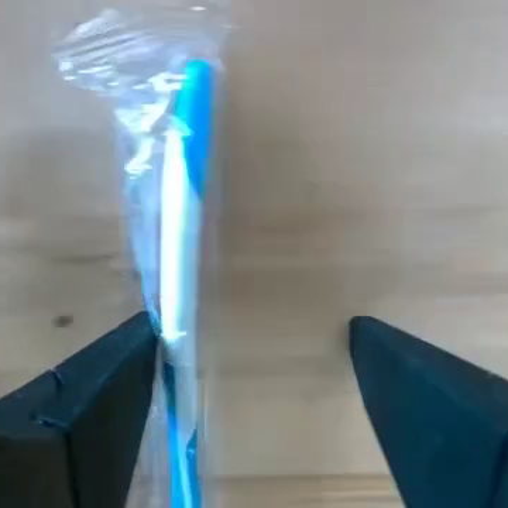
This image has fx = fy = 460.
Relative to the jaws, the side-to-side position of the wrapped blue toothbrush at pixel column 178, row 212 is 1.6cm to the left.
